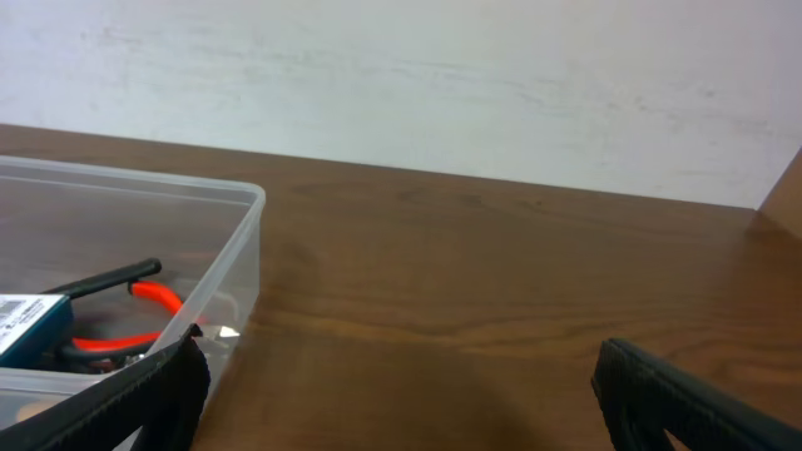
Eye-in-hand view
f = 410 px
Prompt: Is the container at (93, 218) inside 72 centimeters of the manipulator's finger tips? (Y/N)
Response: Y

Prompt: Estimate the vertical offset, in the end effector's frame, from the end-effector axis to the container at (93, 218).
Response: down 6.2 centimeters

